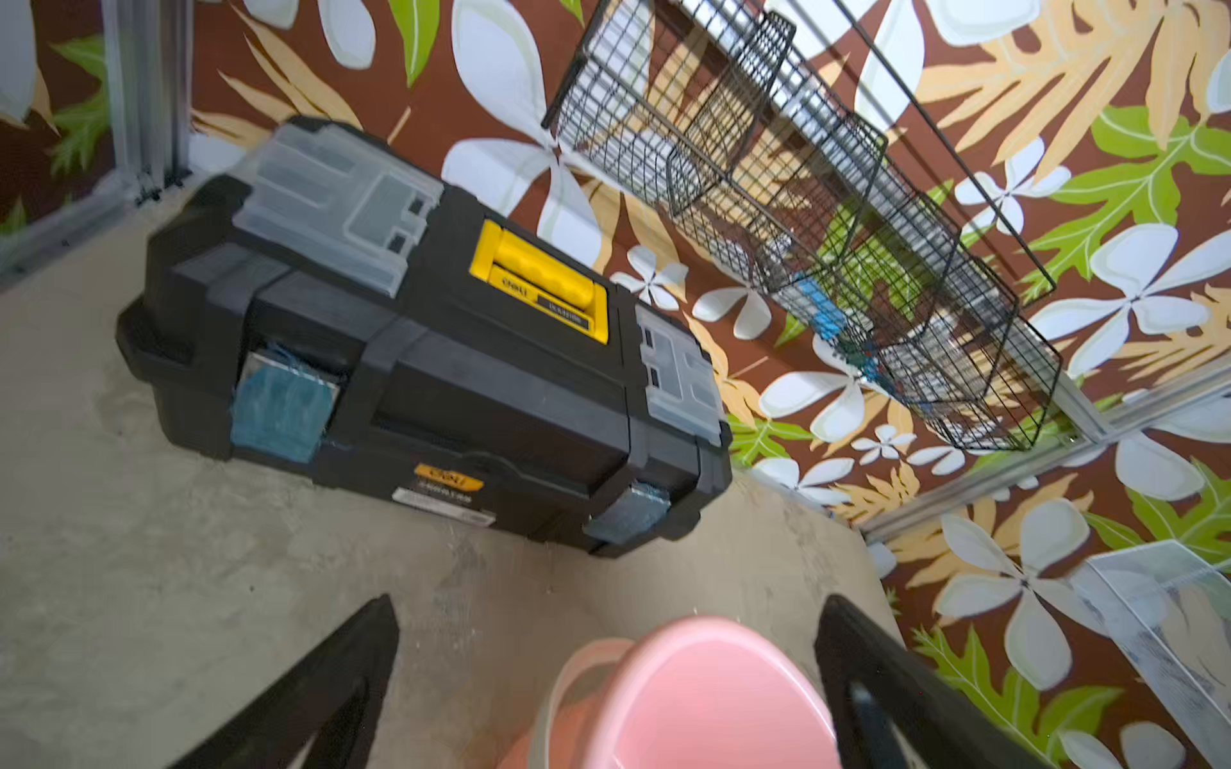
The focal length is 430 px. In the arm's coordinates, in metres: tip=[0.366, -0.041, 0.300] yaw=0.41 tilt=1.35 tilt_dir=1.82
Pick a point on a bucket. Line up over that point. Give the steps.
Bucket: pixel (707, 698)
Spot straight below the gripper: below the picture
Gap right in the picture ≈ 0.176 m
Gap up in the picture ≈ 0.035 m
Picture right, in the arm's axes = (cos(yaw), sin(yaw)) = (cos(0.41), sin(0.41)) = (0.917, 0.399)
Picture up, in the arm's axes = (-sin(yaw), cos(yaw)) = (-0.399, 0.917)
Move = gap right × picture right + gap up × picture up = 0.176 × (0.917, 0.399) + 0.035 × (-0.399, 0.917) = (0.147, 0.102) m
New position = tip + move = (0.366, -0.041) + (0.147, 0.102) = (0.513, 0.061) m
Distance to move = √(0.147² + 0.102²) = 0.179 m
Lined up before the move (within 0.02 m)? 0.179 ≥ 0.02, so no
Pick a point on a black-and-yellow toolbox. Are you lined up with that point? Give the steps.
Black-and-yellow toolbox: pixel (361, 338)
Spot straight below the gripper: below the picture
Gap right in the picture ≈ -0.087 m
Gap up in the picture ≈ 0.152 m
Picture right, in the arm's axes = (cos(yaw), sin(yaw)) = (cos(0.41), sin(0.41)) = (0.917, 0.399)
Picture up, in the arm's axes = (-sin(yaw), cos(yaw)) = (-0.399, 0.917)
Move = gap right × picture right + gap up × picture up = -0.087 × (0.917, 0.399) + 0.152 × (-0.399, 0.917) = (-0.140, 0.105) m
New position = tip + move = (0.366, -0.041) + (-0.140, 0.105) = (0.226, 0.064) m
Distance to move = √((-0.140)² + 0.105²) = 0.175 m
Lined up (within 0.02 m)? 0.175 ≥ 0.02, so no
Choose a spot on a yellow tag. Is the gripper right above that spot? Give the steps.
Yellow tag: pixel (468, 484)
Spot straight below the gripper: below the picture
Gap right in the picture ≈ 0.016 m
Gap up in the picture ≈ 0.159 m
Picture right, in the arm's axes = (cos(yaw), sin(yaw)) = (cos(0.41), sin(0.41)) = (0.917, 0.399)
Picture up, in the arm's axes = (-sin(yaw), cos(yaw)) = (-0.399, 0.917)
Move = gap right × picture right + gap up × picture up = 0.016 × (0.917, 0.399) + 0.159 × (-0.399, 0.917) = (-0.049, 0.152) m
New position = tip + move = (0.366, -0.041) + (-0.049, 0.152) = (0.317, 0.111) m
Distance to move = √((-0.049)² + 0.152²) = 0.160 m
Lined up (within 0.02 m)? 0.160 ≥ 0.02, so no
